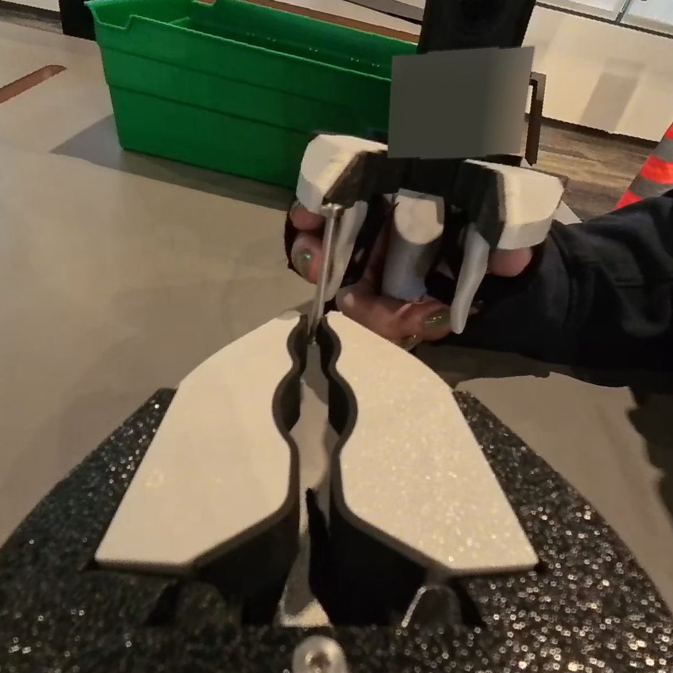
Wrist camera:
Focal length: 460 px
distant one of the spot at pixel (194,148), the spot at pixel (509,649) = the spot at pixel (194,148)
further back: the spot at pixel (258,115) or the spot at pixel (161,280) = the spot at pixel (258,115)
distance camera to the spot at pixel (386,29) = 66.0cm
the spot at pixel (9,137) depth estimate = 36.5cm
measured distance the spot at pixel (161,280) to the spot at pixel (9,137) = 22.8cm
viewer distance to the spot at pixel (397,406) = 9.2cm
